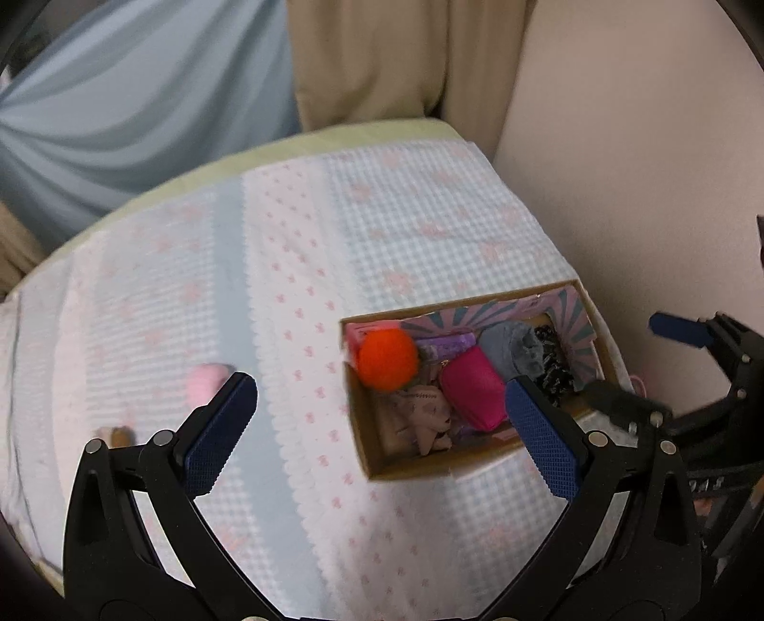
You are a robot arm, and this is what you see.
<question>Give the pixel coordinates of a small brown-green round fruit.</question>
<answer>No small brown-green round fruit visible.</answer>
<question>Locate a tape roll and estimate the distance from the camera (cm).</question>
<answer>No tape roll visible.</answer>
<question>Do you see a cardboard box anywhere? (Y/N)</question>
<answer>Y.</answer>
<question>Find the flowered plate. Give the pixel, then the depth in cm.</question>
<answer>Not in frame.</answer>
